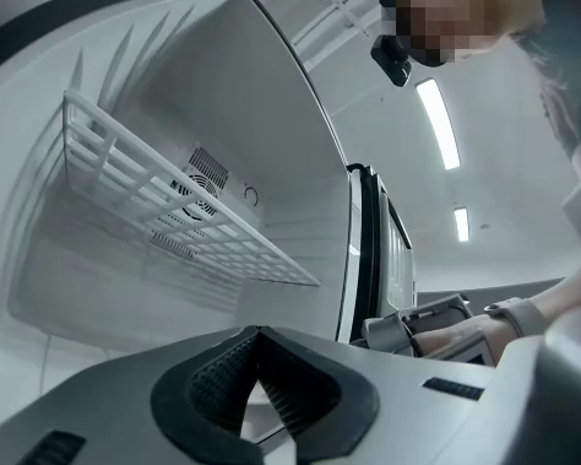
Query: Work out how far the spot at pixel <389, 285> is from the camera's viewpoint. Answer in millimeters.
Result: 310 mm
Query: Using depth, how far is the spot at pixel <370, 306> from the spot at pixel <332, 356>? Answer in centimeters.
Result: 23.9 cm
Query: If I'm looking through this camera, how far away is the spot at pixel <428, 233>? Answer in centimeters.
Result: 416.3 cm
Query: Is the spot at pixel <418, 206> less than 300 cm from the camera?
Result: no
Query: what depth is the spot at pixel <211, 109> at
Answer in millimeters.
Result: 271 mm
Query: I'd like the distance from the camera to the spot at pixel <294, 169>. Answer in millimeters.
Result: 397 mm
